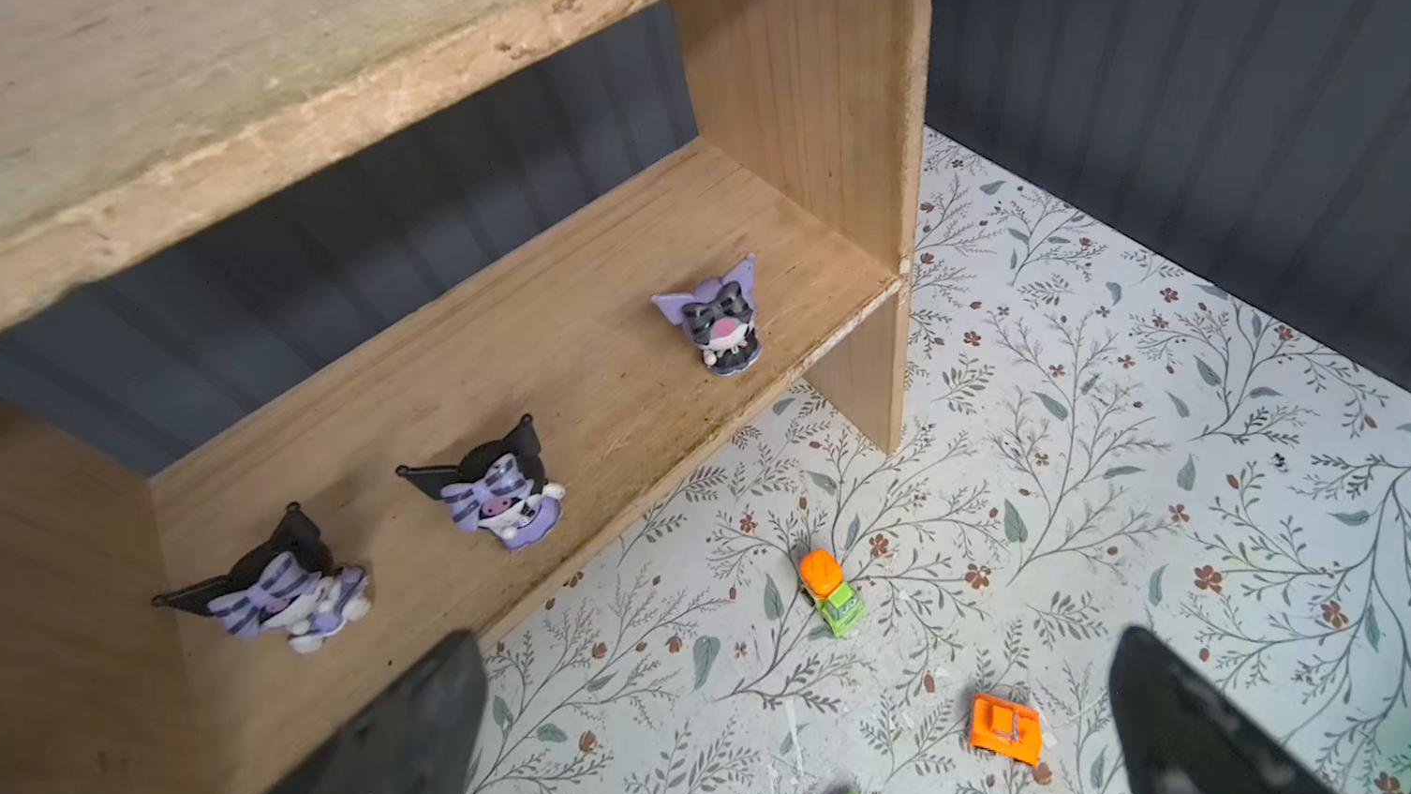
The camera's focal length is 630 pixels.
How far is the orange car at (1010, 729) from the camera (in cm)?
37.0
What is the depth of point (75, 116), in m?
0.139
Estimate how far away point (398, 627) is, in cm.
27.7
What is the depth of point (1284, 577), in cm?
45.3
